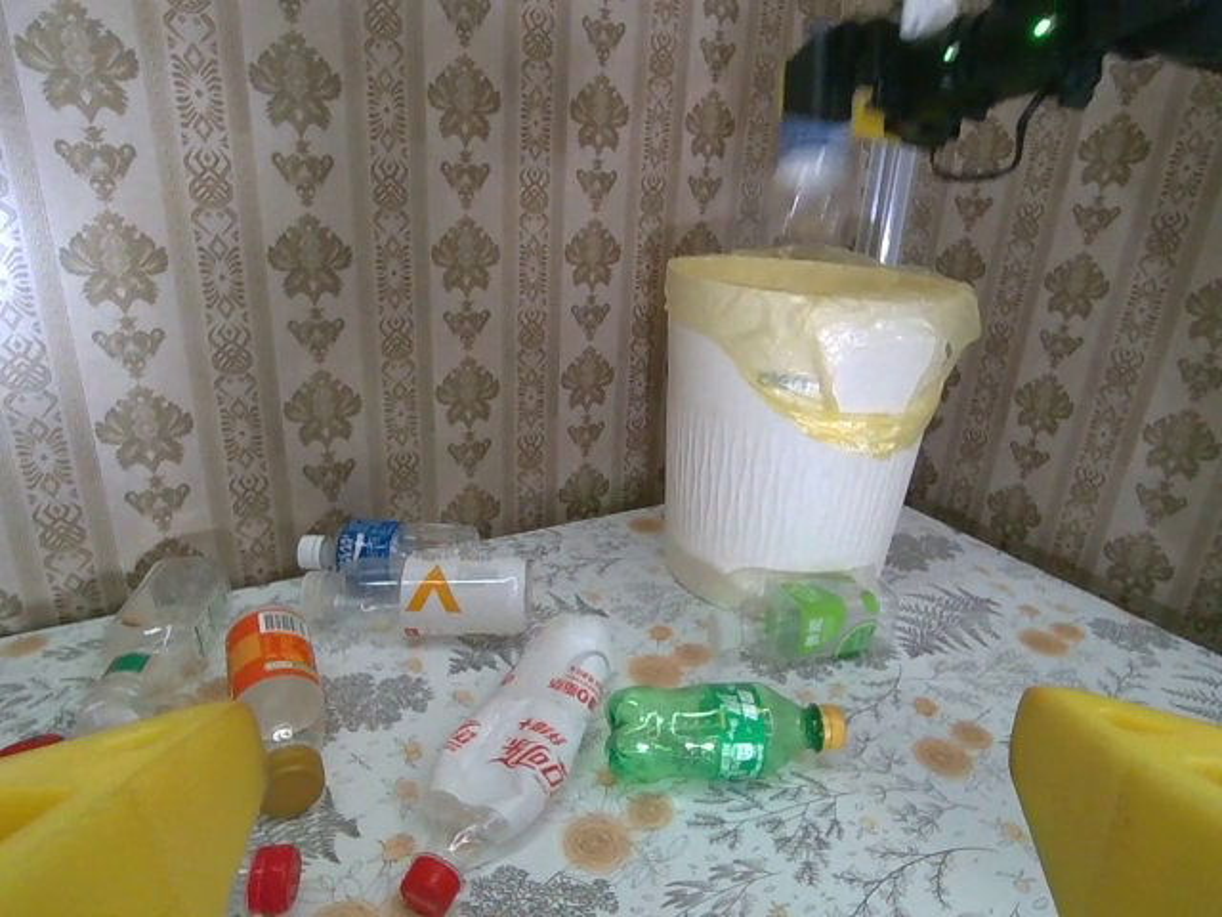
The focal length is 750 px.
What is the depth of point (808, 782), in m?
0.502
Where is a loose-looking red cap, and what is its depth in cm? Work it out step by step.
Location: (273, 883)
Opposite edges: (250, 876), (299, 882)
Apparent size = sqrt((299 - 250)^2 + (882 - 876)^2) = 49 px
Real size ≈ 2.4 cm
Distance = focal length * real size / apparent size = 750 * 2.4 / 49 = 36.7 cm
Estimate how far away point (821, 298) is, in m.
0.550
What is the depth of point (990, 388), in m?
0.896
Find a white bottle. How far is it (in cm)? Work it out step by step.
Location: (499, 772)
Opposite edges: (459, 726), (547, 799)
Apparent size = sqrt((547 - 459)^2 + (799 - 726)^2) = 114 px
Real size ≈ 7.4 cm
Distance = focal length * real size / apparent size = 750 * 7.4 / 114 = 48.7 cm
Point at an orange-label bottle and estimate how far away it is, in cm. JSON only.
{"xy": [270, 644], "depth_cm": 50.7}
